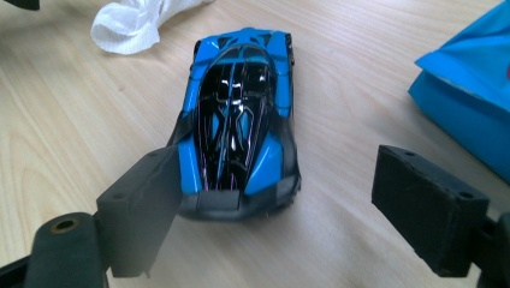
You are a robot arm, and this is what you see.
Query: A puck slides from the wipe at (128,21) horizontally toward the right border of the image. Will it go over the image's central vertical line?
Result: yes
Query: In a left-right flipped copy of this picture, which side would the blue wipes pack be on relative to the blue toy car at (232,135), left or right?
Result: left
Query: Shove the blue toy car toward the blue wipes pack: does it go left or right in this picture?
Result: right
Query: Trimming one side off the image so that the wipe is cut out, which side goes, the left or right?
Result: left
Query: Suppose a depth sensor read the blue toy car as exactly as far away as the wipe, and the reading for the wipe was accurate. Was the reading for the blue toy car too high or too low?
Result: too high
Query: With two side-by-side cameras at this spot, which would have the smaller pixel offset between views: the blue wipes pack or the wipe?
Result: the wipe
